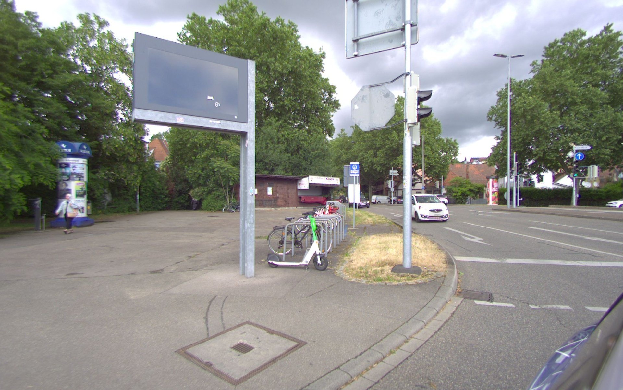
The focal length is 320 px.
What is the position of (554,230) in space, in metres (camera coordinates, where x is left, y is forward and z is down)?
(-9.32, 12.15, 1.41)

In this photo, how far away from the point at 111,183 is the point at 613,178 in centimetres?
6819

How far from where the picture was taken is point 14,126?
45.2 ft

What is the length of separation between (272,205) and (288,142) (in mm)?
7947

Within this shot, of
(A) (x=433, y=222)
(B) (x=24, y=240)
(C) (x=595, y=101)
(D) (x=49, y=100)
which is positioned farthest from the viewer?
(C) (x=595, y=101)

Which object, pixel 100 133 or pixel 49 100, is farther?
pixel 100 133

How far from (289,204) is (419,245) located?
20.5 meters

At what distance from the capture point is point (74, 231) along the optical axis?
43.9ft

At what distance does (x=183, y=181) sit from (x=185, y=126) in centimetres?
3191

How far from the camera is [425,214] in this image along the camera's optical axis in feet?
55.6

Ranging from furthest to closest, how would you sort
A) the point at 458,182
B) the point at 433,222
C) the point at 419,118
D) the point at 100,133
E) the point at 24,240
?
the point at 458,182 → the point at 100,133 → the point at 433,222 → the point at 24,240 → the point at 419,118

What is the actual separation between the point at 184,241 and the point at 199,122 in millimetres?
6385

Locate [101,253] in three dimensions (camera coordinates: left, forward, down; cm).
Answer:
(529, 829, 154)

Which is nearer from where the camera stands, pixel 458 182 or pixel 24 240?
pixel 24 240

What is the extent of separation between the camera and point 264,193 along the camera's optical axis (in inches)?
1053

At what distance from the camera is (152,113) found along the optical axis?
16.2 feet

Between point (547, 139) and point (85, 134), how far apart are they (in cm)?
4469

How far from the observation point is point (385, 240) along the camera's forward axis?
31.9 feet

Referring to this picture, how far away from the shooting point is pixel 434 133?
59.8m

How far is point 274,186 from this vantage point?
27.4 meters

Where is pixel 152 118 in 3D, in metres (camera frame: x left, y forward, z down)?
(2.37, 4.93, -1.07)

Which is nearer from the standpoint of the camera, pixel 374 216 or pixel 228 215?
pixel 374 216

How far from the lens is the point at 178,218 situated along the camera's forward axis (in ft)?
65.7
